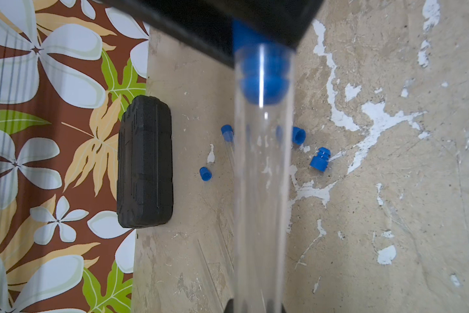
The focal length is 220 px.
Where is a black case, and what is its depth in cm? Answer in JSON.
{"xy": [145, 143], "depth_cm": 41.5}
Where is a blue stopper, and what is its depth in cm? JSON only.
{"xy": [320, 159], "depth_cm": 21.3}
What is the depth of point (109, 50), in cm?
56.1
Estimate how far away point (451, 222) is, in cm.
15.4
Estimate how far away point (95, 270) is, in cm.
52.3
